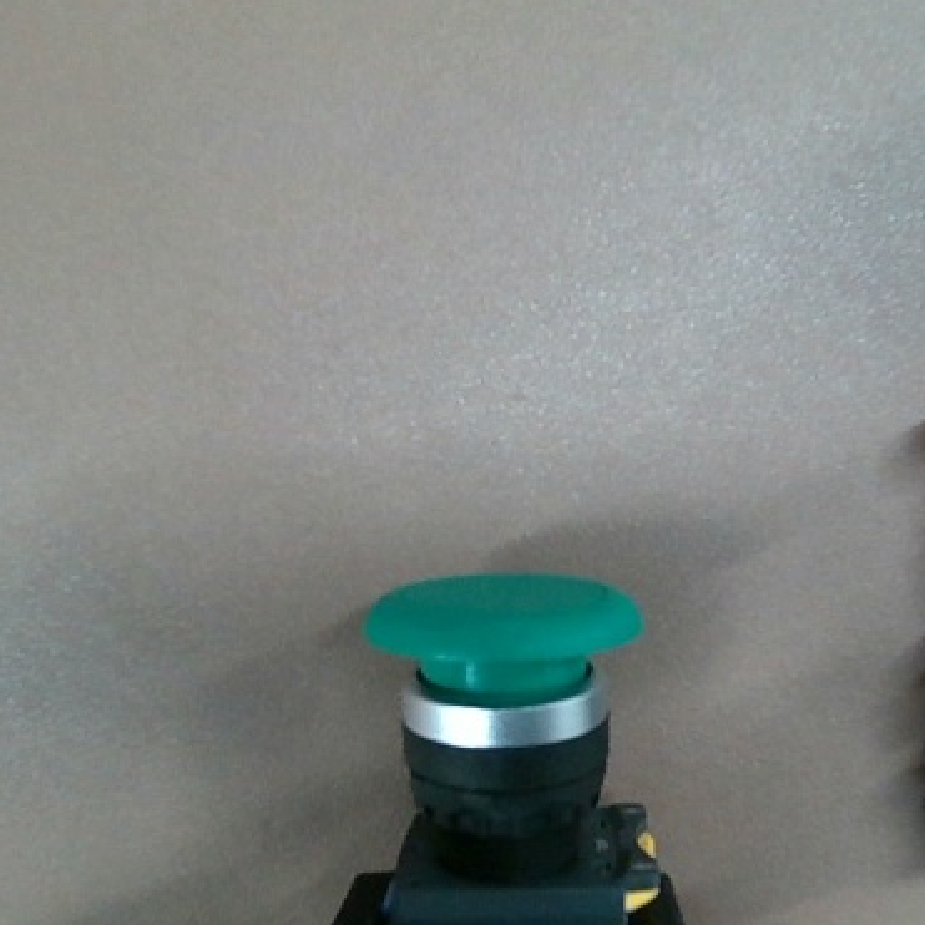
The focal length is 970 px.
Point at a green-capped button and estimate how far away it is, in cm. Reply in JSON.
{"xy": [497, 637], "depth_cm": 12.1}
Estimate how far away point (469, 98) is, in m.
0.15
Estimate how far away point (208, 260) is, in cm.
14.9
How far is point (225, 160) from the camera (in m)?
0.15
